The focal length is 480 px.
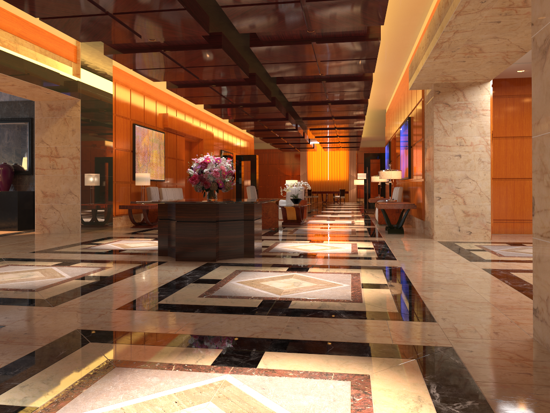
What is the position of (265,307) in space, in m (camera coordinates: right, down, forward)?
(-0.07, 0.90, 3.57)

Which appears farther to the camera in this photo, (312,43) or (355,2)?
(312,43)

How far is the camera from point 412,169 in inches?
427

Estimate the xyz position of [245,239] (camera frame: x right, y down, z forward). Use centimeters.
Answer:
(-39, 67, 618)

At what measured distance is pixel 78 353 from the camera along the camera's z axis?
8.52ft

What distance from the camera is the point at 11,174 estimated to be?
10906mm

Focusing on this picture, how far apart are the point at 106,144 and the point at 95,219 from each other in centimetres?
174

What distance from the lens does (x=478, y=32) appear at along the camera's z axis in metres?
5.63

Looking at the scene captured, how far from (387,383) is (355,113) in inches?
532

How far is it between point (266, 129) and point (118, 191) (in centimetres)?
930

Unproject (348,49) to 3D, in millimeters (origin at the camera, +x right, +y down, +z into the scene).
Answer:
(1260, -2364, 8182)

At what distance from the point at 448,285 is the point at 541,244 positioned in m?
1.74

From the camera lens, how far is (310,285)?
4384 millimetres

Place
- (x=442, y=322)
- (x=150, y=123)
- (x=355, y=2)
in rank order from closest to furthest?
(x=442, y=322), (x=355, y=2), (x=150, y=123)

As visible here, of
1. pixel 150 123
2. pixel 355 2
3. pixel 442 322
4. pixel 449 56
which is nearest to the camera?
pixel 442 322

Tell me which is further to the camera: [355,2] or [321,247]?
[321,247]

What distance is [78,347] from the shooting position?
2.69m

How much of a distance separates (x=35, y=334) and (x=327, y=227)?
8476mm

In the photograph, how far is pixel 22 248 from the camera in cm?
722

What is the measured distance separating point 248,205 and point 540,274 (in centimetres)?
393

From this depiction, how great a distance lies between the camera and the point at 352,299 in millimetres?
3844

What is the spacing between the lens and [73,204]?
9770mm

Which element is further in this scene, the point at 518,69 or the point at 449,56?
the point at 518,69
